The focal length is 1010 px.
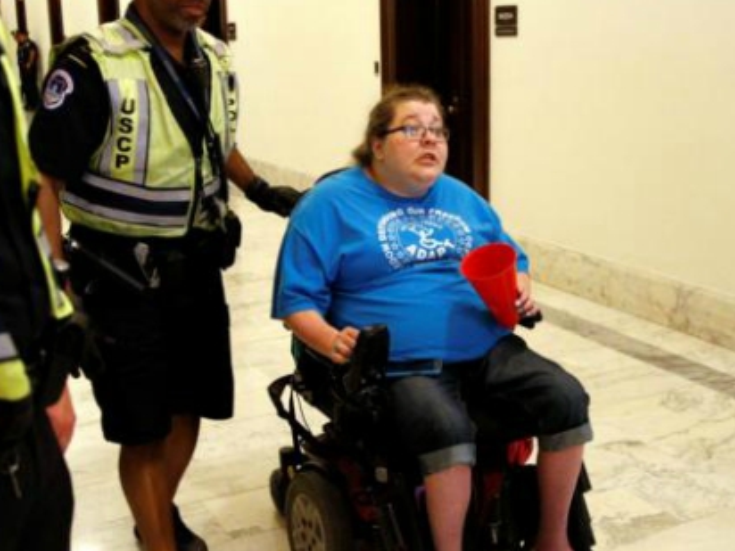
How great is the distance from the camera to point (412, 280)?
6.96 ft

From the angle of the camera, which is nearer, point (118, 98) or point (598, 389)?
point (118, 98)

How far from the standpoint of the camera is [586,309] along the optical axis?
4.46 m

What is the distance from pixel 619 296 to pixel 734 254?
699 millimetres

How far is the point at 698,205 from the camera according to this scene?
3918 millimetres

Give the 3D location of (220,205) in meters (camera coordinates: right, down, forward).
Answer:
(-0.32, -0.15, 2.19)

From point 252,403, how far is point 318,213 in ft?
4.86

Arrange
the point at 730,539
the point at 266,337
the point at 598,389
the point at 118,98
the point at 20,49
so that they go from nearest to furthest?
the point at 118,98, the point at 730,539, the point at 598,389, the point at 266,337, the point at 20,49

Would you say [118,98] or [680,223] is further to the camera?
[680,223]

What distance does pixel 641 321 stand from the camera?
14.0 feet

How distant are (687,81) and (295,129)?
402 centimetres

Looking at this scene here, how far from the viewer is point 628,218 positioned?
431cm

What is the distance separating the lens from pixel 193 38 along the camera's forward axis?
214 centimetres

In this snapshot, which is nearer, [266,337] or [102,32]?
[102,32]

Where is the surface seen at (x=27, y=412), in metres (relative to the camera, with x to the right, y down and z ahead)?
(-0.34, 0.14, 1.01)

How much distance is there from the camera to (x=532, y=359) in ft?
6.89

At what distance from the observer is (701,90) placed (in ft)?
12.6

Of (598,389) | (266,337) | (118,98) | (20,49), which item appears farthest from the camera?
(20,49)

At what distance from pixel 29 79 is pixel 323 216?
12.6 m

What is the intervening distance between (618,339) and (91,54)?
105 inches

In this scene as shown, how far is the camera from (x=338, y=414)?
78.7 inches

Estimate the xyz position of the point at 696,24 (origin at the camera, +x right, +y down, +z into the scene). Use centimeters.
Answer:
(125, -96, 382)

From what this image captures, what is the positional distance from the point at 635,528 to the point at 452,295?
866mm
